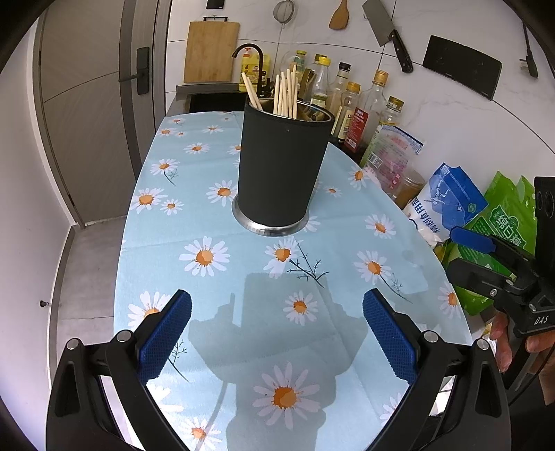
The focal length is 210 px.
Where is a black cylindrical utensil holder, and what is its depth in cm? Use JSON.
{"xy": [282, 151], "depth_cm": 21.3}
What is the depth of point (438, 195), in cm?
28.8
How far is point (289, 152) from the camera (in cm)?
21.5
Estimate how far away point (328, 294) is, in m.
0.247
